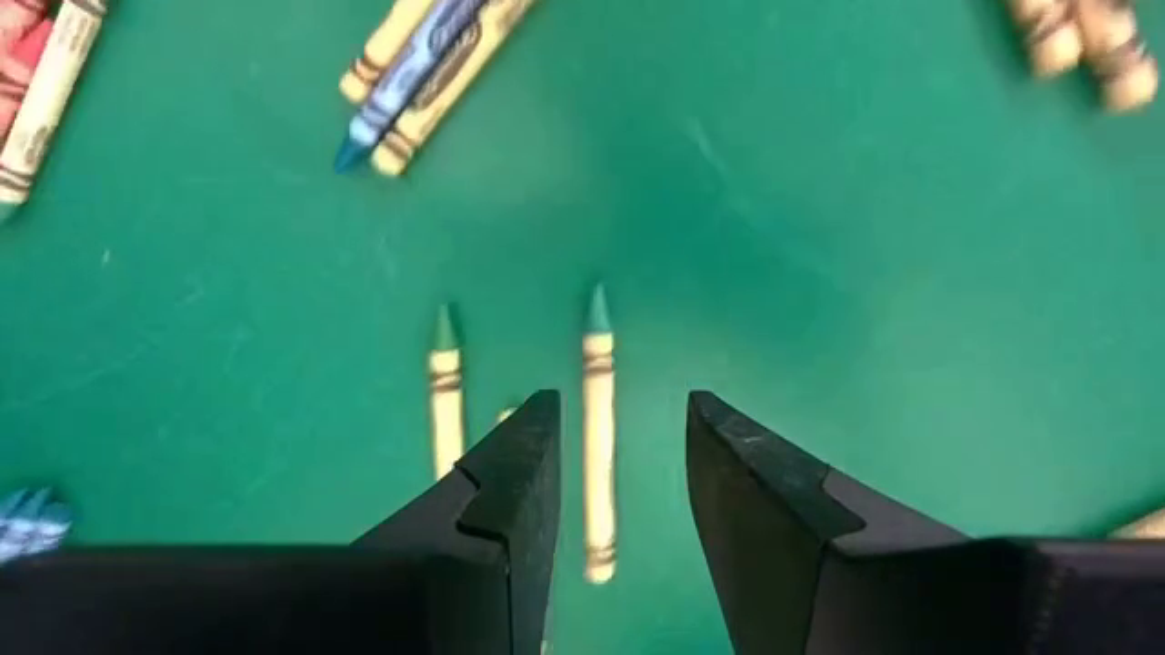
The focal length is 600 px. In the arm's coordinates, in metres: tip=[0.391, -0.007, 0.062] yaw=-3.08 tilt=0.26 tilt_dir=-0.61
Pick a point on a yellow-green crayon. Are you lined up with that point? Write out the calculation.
Yellow-green crayon: pixel (601, 337)
Spot straight below the gripper: (658, 348)
Offset right in the picture ≈ -0.016 m
Offset up in the picture ≈ 0.003 m
Picture right, in the arm's axes = (cos(yaw), sin(yaw)) = (cos(-3.08), sin(-3.08)) = (-0.998, -0.062)
Picture up, in the arm's axes = (-sin(yaw), cos(yaw)) = (0.062, -0.998)
Move = offset right × picture right + offset up × picture up = -0.016 × (-0.998, -0.062) + 0.003 × (0.062, -0.998) = (0.016, -0.002) m
New position = tip + move = (0.391, -0.007) + (0.016, -0.002) = (0.407, -0.009) m
Length of the move = √(0.016² + (-0.002)²) = 0.016 m
Lined up (within 0.02 m)? 0.016 < 0.02, so yes
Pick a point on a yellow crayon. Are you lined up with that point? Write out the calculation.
Yellow crayon: pixel (479, 42)
Spot straight below the gripper: (658, 348)
Offset right in the picture ≈ -0.047 m
Offset up in the picture ≈ 0.080 m
Picture right, in the arm's axes = (cos(yaw), sin(yaw)) = (cos(-3.08), sin(-3.08)) = (-0.998, -0.062)
Picture up, in the arm's axes = (-sin(yaw), cos(yaw)) = (0.062, -0.998)
Move = offset right × picture right + offset up × picture up = -0.047 × (-0.998, -0.062) + 0.080 × (0.062, -0.998) = (0.052, -0.077) m
New position = tip + move = (0.391, -0.007) + (0.052, -0.077) = (0.443, -0.084) m
Length of the move = √(0.052² + (-0.077)²) = 0.093 m
Lined up (within 0.02 m)? 0.093 ≥ 0.02, so no
